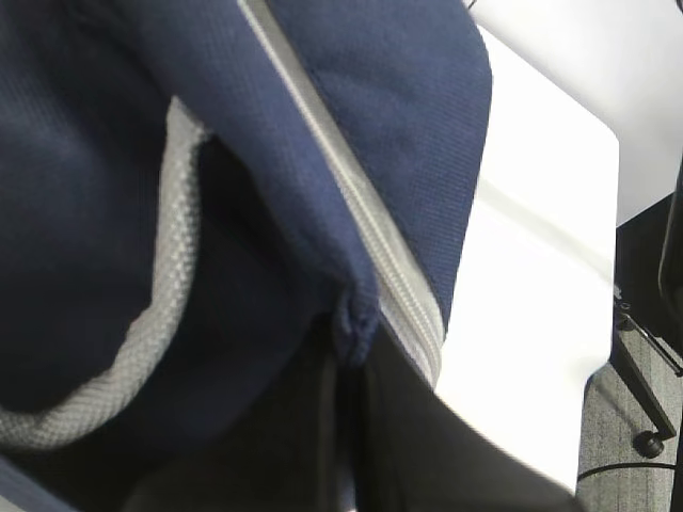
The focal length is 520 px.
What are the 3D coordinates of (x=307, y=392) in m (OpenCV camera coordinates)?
(-0.005, 0.024, 0.083)

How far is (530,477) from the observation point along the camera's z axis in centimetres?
6.1

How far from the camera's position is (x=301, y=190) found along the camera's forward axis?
11.2 cm

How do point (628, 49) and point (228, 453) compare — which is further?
point (628, 49)

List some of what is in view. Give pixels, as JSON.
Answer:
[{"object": "floor cable", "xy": [625, 466]}, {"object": "zipper", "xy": [368, 228]}]

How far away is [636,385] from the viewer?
4.239 ft

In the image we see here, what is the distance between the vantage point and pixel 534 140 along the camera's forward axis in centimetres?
61.2

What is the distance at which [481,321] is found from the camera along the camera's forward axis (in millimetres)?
407

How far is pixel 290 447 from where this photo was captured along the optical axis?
6.7 cm

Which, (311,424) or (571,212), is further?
(571,212)

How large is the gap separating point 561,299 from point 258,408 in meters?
0.44

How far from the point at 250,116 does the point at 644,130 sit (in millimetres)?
750

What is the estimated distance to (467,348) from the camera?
1.266 feet

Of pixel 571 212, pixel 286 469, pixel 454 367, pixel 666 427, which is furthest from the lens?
pixel 666 427

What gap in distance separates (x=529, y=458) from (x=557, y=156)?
0.38m

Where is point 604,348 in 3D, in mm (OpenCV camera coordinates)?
(226, 94, 455)

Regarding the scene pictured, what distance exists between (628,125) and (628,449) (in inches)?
37.62

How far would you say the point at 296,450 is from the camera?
6.6 centimetres
